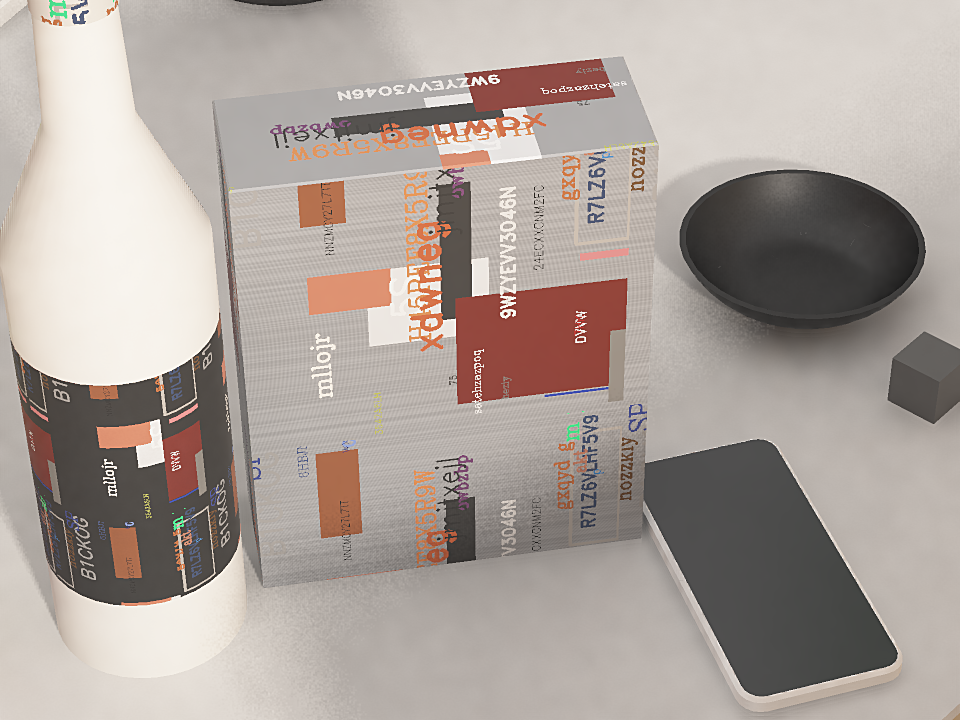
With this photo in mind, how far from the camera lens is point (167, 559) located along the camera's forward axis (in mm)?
963

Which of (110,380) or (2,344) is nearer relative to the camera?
(110,380)

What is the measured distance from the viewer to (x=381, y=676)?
3.281 ft

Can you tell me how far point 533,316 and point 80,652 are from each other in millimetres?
222

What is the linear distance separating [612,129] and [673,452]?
0.206 metres

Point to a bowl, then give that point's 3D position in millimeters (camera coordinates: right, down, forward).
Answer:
(802, 247), at (150, -52, 1199)

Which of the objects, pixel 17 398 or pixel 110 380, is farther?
pixel 17 398

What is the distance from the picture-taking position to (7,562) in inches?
41.34

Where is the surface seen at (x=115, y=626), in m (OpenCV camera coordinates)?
(-0.139, 0.102, 0.983)

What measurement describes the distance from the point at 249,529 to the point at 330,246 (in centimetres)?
17.7

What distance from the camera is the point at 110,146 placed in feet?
2.844

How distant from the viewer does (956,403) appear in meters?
1.119

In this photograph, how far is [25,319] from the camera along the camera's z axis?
89.8 cm

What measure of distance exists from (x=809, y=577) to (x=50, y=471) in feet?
1.000

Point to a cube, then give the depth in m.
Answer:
(926,377), 1.098 m

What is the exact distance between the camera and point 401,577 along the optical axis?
1.041m

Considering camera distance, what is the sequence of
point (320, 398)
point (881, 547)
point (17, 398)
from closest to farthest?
point (320, 398), point (881, 547), point (17, 398)

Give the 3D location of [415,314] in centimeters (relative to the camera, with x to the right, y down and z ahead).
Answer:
(-2.4, -1.7, 96.0)

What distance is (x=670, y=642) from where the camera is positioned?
1013mm
